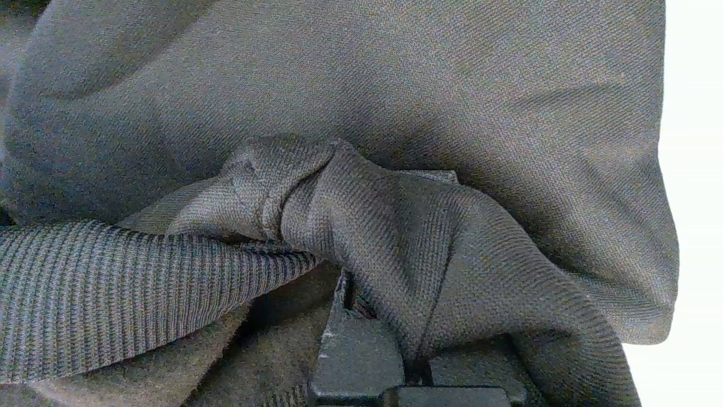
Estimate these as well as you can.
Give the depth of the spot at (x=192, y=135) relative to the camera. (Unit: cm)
It's 12.3 cm away.
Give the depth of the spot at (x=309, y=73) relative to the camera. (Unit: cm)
Close to 11.8 cm.
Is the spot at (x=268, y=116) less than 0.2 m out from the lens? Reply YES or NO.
YES
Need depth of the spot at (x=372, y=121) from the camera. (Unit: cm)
Its depth is about 11.9 cm.
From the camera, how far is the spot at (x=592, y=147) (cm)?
Approximately 11.2 cm.
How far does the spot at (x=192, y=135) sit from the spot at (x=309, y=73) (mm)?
45 mm or so.
